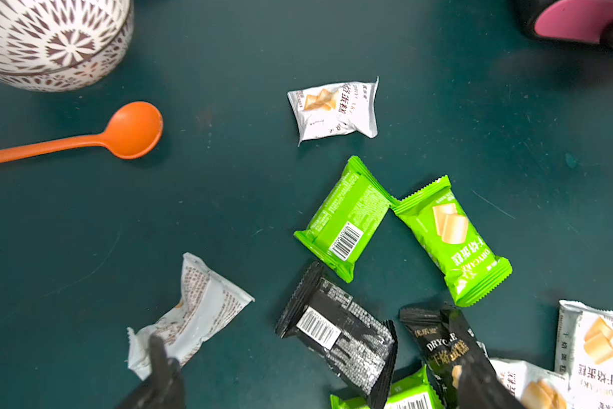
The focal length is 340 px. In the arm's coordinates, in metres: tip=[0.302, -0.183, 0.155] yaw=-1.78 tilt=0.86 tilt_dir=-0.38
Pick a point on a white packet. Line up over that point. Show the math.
White packet: pixel (590, 331)
Where the gripper would land: (283, 350)
Gap right in the image ≈ 0.230 m
Gap up in the image ≈ 0.010 m
Image right, in the arm's axes = (cos(yaw), sin(yaw)) = (cos(-1.78), sin(-1.78)) = (-0.208, -0.978)
Image up, in the arm's axes = (-sin(yaw), cos(yaw)) = (0.978, -0.208)
Move = gap right · image right + gap up · image up = 0.230 · (-0.208, -0.978) + 0.010 · (0.978, -0.208) = (-0.038, -0.227) m
Goal = tip + move = (0.302, -0.183) + (-0.038, -0.227) = (0.264, -0.410) m
Length of the move = √((-0.038)² + (-0.227)²) = 0.230 m
Lined up before the move (within 0.02 m)? 0.230 ≥ 0.02, so no
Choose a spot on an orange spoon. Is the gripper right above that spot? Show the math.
Orange spoon: pixel (129, 137)
Where the gripper would land: (283, 350)
Gap right in the image ≈ -0.117 m
Gap up in the image ≈ 0.133 m
Image right, in the arm's axes = (cos(yaw), sin(yaw)) = (cos(-1.78), sin(-1.78)) = (-0.208, -0.978)
Image up, in the arm's axes = (-sin(yaw), cos(yaw)) = (0.978, -0.208)
Move = gap right · image right + gap up · image up = -0.117 · (-0.208, -0.978) + 0.133 · (0.978, -0.208) = (0.154, 0.087) m
Goal = tip + move = (0.302, -0.183) + (0.154, 0.087) = (0.456, -0.096) m
Length of the move = √(0.154² + 0.087²) = 0.177 m
Lined up (within 0.02 m)? 0.177 ≥ 0.02, so no
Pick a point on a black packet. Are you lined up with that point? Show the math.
Black packet: pixel (323, 317)
Where the gripper would land: (283, 350)
Gap right in the image ≈ 0.024 m
Gap up in the image ≈ 0.019 m
Image right, in the arm's axes = (cos(yaw), sin(yaw)) = (cos(-1.78), sin(-1.78)) = (-0.208, -0.978)
Image up, in the arm's axes = (-sin(yaw), cos(yaw)) = (0.978, -0.208)
Move = gap right · image right + gap up · image up = 0.024 · (-0.208, -0.978) + 0.019 · (0.978, -0.208) = (0.014, -0.027) m
Goal = tip + move = (0.302, -0.183) + (0.014, -0.027) = (0.316, -0.210) m
Length of the move = √(0.014² + (-0.027)²) = 0.030 m
Lined up (within 0.02 m)? 0.030 ≥ 0.02, so no
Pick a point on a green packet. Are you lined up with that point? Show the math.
Green packet: pixel (430, 210)
Where the gripper would land: (283, 350)
Gap right in the image ≈ 0.109 m
Gap up in the image ≈ 0.093 m
Image right, in the arm's axes = (cos(yaw), sin(yaw)) = (cos(-1.78), sin(-1.78)) = (-0.208, -0.978)
Image up, in the arm's axes = (-sin(yaw), cos(yaw)) = (0.978, -0.208)
Move = gap right · image right + gap up · image up = 0.109 · (-0.208, -0.978) + 0.093 · (0.978, -0.208) = (0.068, -0.126) m
Goal = tip + move = (0.302, -0.183) + (0.068, -0.126) = (0.370, -0.309) m
Length of the move = √(0.068² + (-0.126)²) = 0.143 m
Lined up (within 0.02 m)? 0.143 ≥ 0.02, so no
